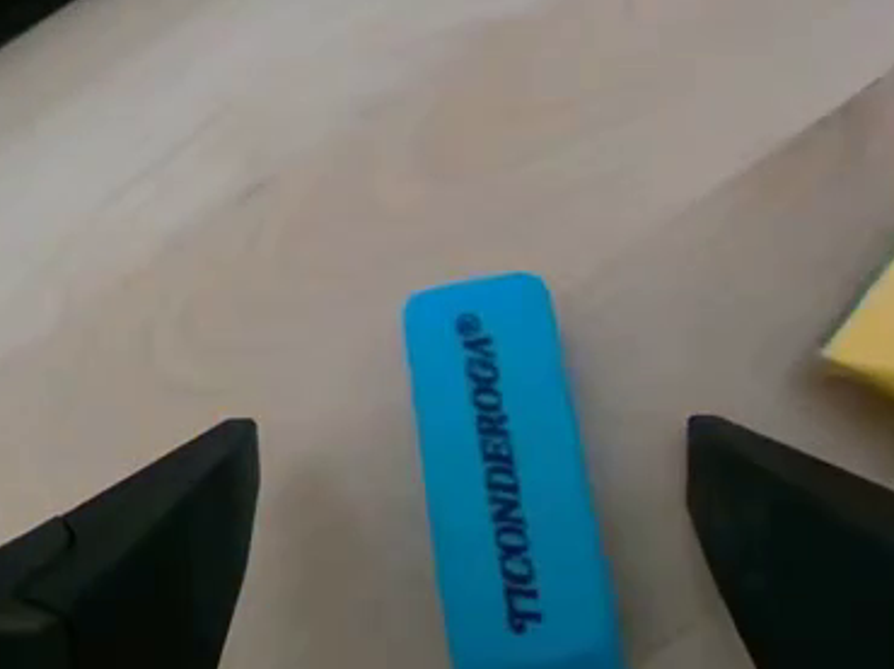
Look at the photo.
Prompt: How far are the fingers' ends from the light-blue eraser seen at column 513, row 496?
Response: 0.7 inches.

